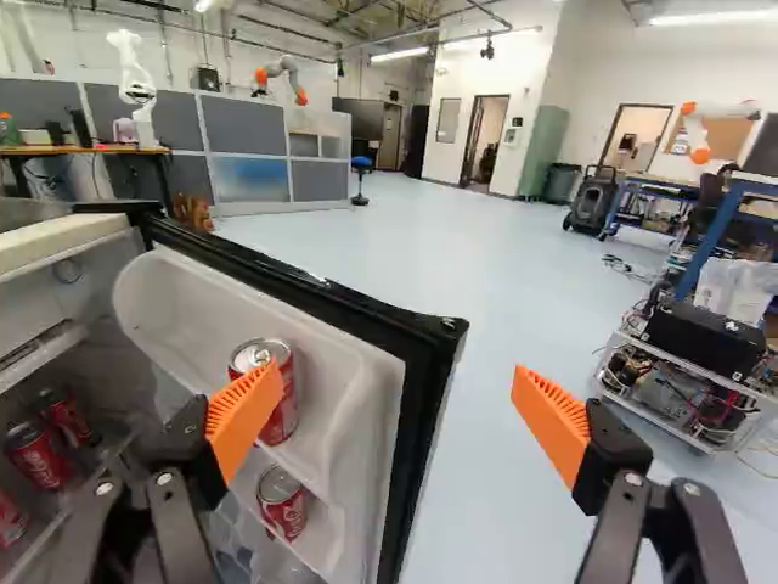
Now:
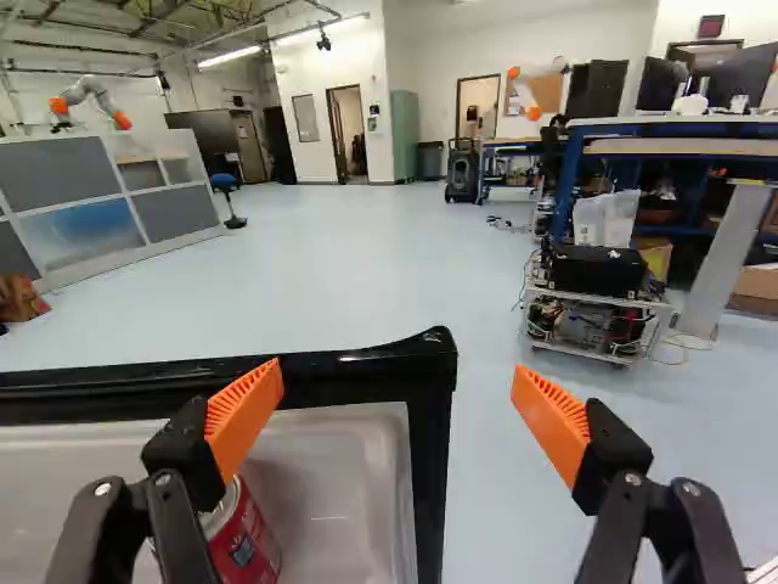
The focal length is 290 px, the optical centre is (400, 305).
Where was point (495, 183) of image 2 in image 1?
[628, 221]
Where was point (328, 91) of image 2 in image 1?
[477, 98]
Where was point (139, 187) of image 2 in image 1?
[298, 154]
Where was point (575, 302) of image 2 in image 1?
[668, 365]
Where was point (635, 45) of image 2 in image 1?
out of view
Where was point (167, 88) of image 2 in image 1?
[341, 75]
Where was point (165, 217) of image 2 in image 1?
[310, 182]
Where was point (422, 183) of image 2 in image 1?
[544, 204]
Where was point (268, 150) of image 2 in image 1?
[405, 143]
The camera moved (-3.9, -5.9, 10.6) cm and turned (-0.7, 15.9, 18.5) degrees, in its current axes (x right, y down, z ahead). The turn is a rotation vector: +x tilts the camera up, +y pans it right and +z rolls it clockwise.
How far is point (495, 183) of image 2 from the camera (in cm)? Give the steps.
Same point in image 1: (628, 221)
Lens distortion: small
With the camera's turn undone = (628, 221) rotated by (0.7, -15.9, -18.5) degrees = (489, 182)
Shift in x = 489 - 495 = -6 px, too small to triangulate
Depth by eye: about 463.9 cm
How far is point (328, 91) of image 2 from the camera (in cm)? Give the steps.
Same point in image 1: (477, 98)
Lens distortion: small
With the camera's turn undone = (477, 98) rotated by (0.7, -15.9, -18.5) degrees = (326, 92)
Shift in x = 326 - 328 = -2 px, too small to triangulate
Depth by eye: about 636.0 cm
